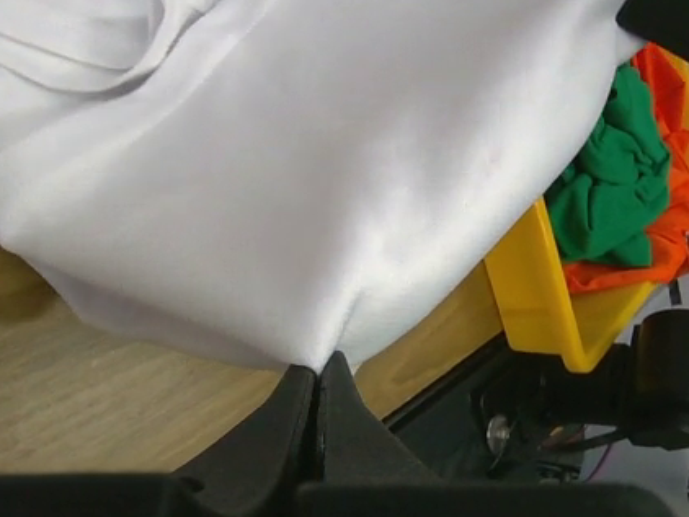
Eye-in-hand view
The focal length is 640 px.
From the lens, pixel [528, 312] is about 17.6 in away.
The distance of pixel [528, 312] from pixel [433, 287] is about 12.1 in.
In this image, the depth of pixel [340, 294] is roughly 5.5 in.
Measured point to point, pixel [340, 294] and pixel [177, 57] are 6.5 in apart.
Pixel [433, 287] is at a depth of 6.4 in.
Checking pixel [38, 309] against pixel [217, 385], the one with less depth is pixel [38, 309].
The estimated depth of pixel [177, 57] from the camera is 10.3 in.
Measured point to point, pixel [217, 385] and pixel [38, 309] are 3.5 in apart.
